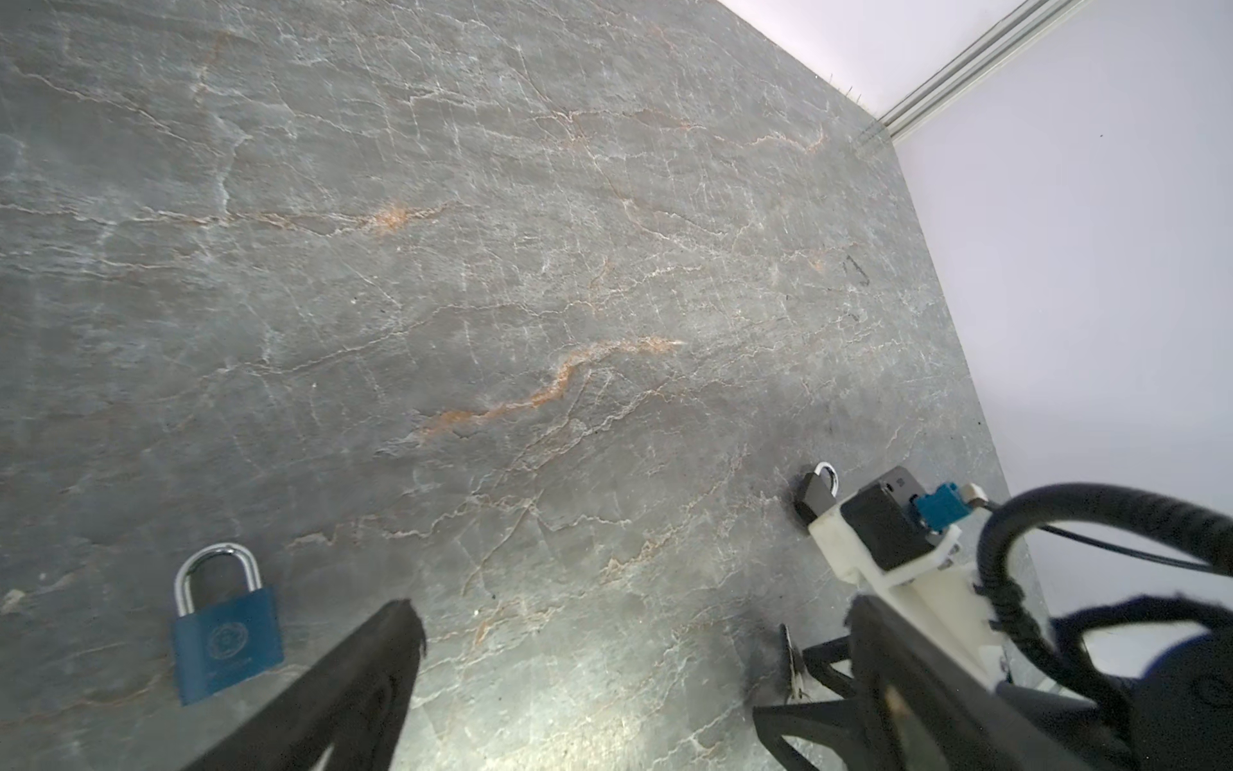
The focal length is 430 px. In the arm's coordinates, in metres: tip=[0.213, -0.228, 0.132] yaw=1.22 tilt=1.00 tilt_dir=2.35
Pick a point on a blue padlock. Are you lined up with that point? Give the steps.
Blue padlock: pixel (225, 638)
Where the gripper would land if it went straight down: (466, 604)
Offset right in the picture ~ -0.078 m
Offset up in the picture ~ -0.006 m
Picture right, in the arm's axes = (cos(yaw), sin(yaw)) = (cos(1.22), sin(1.22)) = (0.344, 0.939)
Picture up, in the arm's axes = (-sin(yaw), cos(yaw)) = (-0.939, 0.344)
Move = offset right * picture right + offset up * picture up = -0.078 * (0.344, 0.939) + (-0.006) * (-0.939, 0.344) = (-0.021, -0.075) m
Target = tip + move = (0.213, -0.228) + (-0.021, -0.075) = (0.192, -0.303) m
Length of the move = sqrt((-0.021)**2 + (-0.075)**2) = 0.078 m
Lined up (within 0.02 m)? 0.078 >= 0.02, so no
